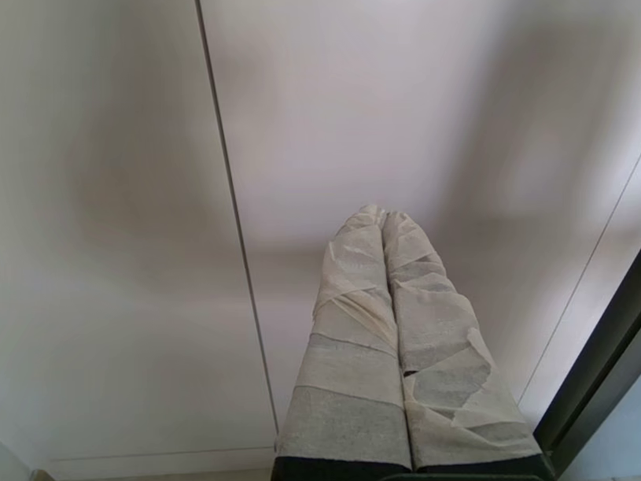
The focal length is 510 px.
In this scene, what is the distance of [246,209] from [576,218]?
400 millimetres

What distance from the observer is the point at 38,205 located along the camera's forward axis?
549mm

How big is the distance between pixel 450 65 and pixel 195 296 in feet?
1.369

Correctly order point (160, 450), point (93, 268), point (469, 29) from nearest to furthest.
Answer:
point (469, 29), point (93, 268), point (160, 450)

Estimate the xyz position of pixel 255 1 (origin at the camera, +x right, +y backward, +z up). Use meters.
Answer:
(-0.053, -0.421, 0.194)

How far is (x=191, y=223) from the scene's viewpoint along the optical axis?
0.581 m

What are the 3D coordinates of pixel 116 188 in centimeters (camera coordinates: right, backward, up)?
(-21.3, -54.0, 5.4)

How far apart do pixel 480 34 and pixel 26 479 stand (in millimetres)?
1083

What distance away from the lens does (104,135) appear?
0.497 metres

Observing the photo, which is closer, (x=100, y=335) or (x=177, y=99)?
(x=177, y=99)

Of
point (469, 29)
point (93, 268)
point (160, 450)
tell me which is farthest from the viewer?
point (160, 450)

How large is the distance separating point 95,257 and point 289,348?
307 mm

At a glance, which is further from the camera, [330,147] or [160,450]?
[160,450]

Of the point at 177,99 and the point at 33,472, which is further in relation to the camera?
the point at 33,472

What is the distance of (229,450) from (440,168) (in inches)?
29.82

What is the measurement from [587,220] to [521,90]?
22.4 cm

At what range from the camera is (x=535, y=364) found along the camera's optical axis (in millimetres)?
857

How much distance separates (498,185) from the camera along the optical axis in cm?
57.7

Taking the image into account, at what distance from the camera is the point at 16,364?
74.2 centimetres

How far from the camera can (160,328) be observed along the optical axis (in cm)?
71.1

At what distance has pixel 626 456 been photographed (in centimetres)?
97.1

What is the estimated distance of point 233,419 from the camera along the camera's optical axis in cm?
92.5

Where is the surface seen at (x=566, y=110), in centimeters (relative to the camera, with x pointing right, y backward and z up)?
(24.9, -51.4, 13.2)
